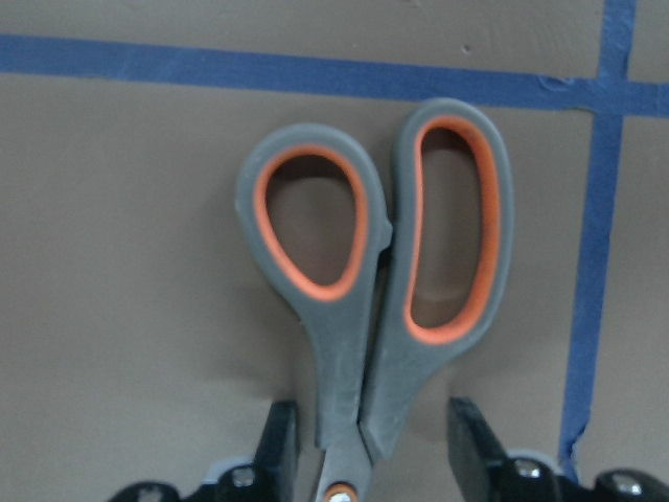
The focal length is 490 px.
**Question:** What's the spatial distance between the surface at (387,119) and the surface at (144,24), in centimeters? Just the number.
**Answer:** 7.2

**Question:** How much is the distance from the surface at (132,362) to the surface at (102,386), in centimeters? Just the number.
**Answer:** 1.1

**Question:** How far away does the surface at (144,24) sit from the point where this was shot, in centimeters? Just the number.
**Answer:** 13.2

